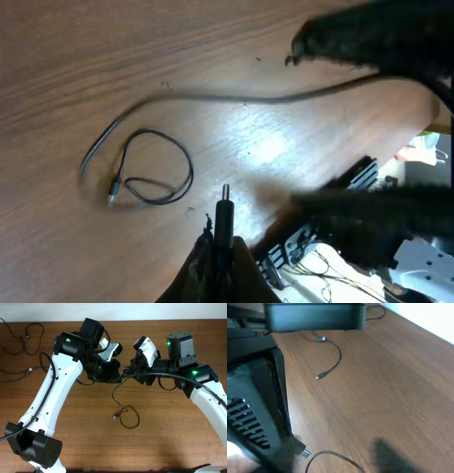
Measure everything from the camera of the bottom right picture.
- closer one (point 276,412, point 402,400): point 276,412
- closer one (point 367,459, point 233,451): point 367,459
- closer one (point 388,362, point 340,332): point 388,362
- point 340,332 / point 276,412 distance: 535mm
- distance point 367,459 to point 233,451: 350mm
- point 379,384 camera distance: 422mm
